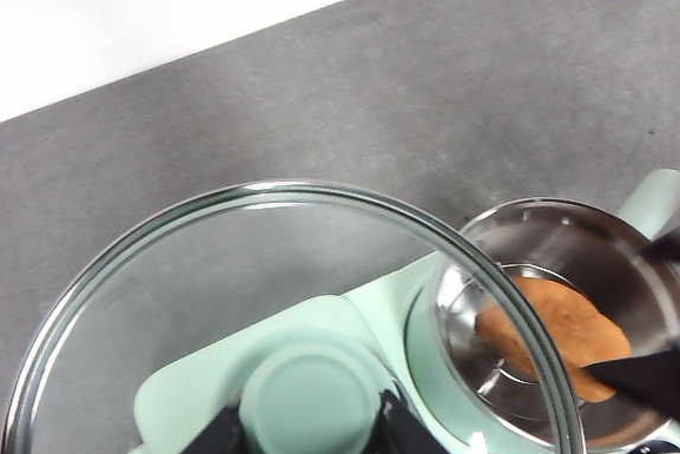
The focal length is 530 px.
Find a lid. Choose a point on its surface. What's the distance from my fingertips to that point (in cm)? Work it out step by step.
Where the fingertips would meet: at (316, 412), depth ≈ 12.3 cm
Lid: at (268, 295), depth ≈ 46.4 cm
Forward = object depth - fingertip depth = 46.4 - 12.3 = 34.1 cm
Right of the fingertips ≈ -3.9 cm
Down from the fingertips ≈ -1.9 cm
Straight-line distance = √(forward² + right² + down²) = √(34.1² + (-3.9)² + (-1.9)²) = 34.4 cm
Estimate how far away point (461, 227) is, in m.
0.49
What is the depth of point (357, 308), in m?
0.39
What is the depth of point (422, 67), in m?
0.56
